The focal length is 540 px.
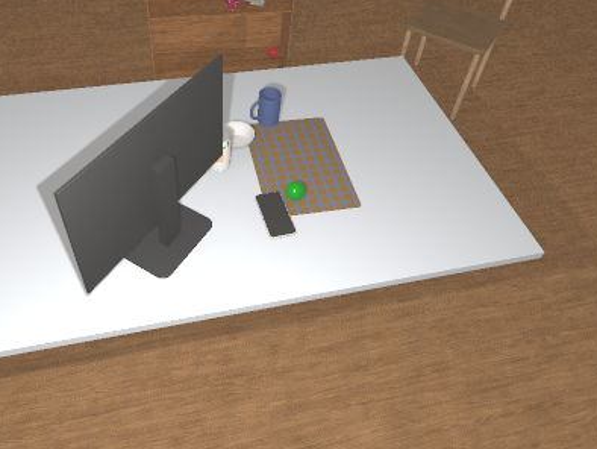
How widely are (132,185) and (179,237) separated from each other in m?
0.284

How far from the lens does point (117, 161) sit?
3.394ft

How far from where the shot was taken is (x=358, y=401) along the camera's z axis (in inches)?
80.60

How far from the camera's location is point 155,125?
3.606 feet

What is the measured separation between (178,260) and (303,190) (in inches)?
15.49

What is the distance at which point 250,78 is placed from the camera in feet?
6.088

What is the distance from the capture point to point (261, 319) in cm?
220.6

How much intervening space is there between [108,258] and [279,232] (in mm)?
454

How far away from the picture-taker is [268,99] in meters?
1.698

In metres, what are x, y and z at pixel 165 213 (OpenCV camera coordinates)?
(-0.317, -0.027, 1.265)

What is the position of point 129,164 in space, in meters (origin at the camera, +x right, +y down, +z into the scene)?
(-0.348, -0.123, 1.078)

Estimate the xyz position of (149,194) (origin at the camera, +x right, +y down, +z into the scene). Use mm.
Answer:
(-342, -67, 1208)

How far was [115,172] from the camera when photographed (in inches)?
41.19

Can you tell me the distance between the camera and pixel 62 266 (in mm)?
1300

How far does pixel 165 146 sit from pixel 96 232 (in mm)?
246

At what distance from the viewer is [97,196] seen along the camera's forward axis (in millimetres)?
1027

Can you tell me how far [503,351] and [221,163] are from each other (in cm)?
141.9

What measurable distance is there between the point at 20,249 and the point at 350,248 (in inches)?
33.22
